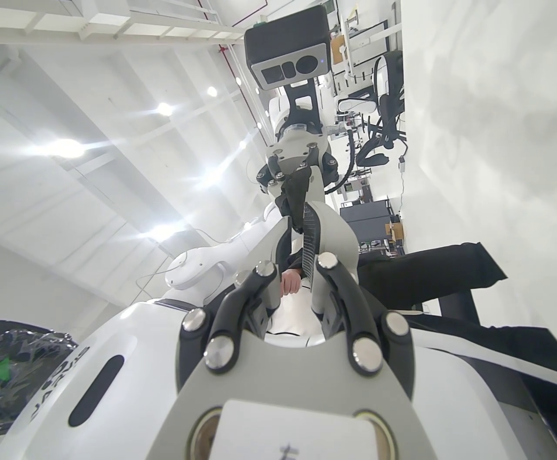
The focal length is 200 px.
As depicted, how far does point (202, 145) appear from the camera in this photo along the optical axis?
4921 mm

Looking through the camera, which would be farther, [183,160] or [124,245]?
[183,160]

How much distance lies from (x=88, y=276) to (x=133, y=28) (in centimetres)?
467.6

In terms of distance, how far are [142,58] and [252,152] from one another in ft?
10.381

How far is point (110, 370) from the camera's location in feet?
0.884

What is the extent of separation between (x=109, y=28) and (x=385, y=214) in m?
6.168

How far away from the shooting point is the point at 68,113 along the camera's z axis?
319.6 cm

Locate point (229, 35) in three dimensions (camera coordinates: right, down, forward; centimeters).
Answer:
(-184.8, -500.4, 541.7)

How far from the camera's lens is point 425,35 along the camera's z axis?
0.231 m

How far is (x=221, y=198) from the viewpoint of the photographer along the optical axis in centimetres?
538.4

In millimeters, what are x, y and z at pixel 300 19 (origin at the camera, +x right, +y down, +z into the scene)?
(4, -157, 156)

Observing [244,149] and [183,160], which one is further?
[244,149]

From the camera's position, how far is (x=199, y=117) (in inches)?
193.94

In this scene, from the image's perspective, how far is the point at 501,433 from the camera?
170 mm

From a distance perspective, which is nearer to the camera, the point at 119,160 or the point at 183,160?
the point at 119,160

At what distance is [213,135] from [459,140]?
19.421ft

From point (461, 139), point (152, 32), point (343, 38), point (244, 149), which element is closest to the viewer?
point (461, 139)

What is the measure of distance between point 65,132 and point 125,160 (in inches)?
33.67

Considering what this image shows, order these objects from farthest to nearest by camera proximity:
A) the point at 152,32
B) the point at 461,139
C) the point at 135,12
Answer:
the point at 152,32 > the point at 135,12 > the point at 461,139

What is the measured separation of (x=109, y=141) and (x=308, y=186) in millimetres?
4932

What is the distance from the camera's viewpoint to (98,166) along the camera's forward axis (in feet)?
11.639

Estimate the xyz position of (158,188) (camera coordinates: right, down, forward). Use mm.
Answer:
(-2897, -555, 4082)

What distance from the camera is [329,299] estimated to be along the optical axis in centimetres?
8.4
